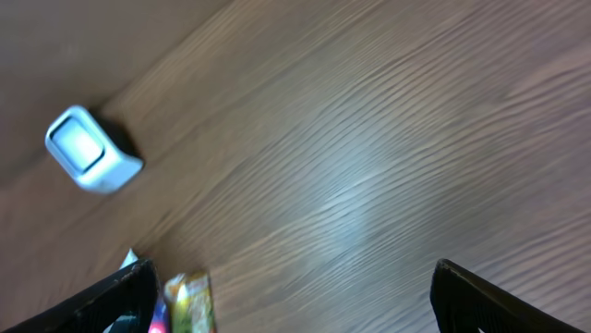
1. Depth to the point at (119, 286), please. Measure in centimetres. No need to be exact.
8 centimetres
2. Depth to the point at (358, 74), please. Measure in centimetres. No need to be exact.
44 centimetres
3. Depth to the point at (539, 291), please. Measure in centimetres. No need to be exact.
34 centimetres
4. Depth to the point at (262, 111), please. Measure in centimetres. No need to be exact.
47 centimetres
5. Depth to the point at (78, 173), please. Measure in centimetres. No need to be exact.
49 centimetres
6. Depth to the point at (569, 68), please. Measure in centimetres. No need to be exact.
36 centimetres
